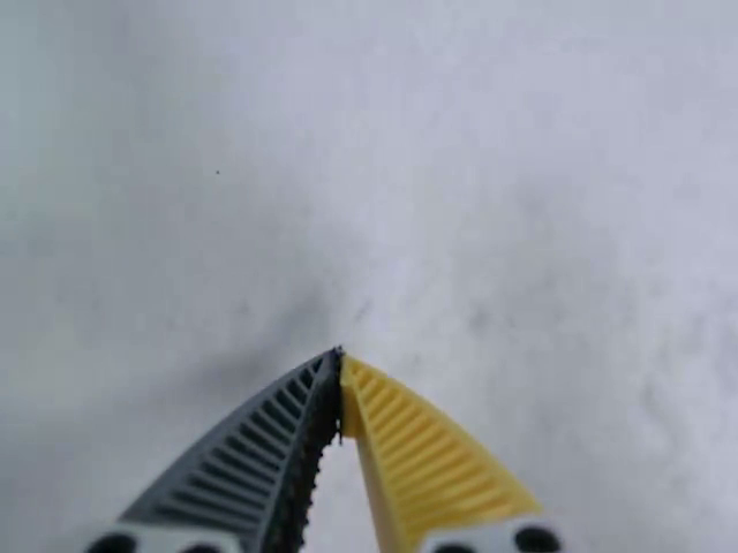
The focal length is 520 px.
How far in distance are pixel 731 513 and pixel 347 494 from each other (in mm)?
105

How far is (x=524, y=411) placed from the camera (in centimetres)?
13.8

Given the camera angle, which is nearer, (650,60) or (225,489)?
(225,489)

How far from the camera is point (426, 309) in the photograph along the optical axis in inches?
5.45

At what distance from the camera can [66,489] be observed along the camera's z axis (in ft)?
0.427

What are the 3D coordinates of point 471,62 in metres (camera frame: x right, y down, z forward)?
(0.028, -0.059, 0.144)

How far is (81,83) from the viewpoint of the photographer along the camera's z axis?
13.7 centimetres

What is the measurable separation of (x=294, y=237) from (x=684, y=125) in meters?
0.113

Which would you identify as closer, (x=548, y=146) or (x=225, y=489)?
(x=225, y=489)

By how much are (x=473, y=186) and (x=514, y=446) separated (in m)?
0.070

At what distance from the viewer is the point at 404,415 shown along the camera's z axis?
0.343 ft

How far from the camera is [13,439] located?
13.0cm

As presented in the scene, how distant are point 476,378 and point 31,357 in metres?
0.114

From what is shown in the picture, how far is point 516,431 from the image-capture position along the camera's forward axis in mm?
138

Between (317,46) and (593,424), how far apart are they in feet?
0.411

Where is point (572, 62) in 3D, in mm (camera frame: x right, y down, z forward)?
(57, -60, 146)

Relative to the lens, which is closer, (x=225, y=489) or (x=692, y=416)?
(x=225, y=489)

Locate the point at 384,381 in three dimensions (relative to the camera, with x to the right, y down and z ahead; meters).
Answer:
(0.003, 0.023, 0.115)

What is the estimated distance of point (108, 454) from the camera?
131 millimetres

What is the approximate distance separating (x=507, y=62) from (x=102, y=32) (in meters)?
0.109

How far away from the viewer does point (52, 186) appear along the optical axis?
0.135 metres
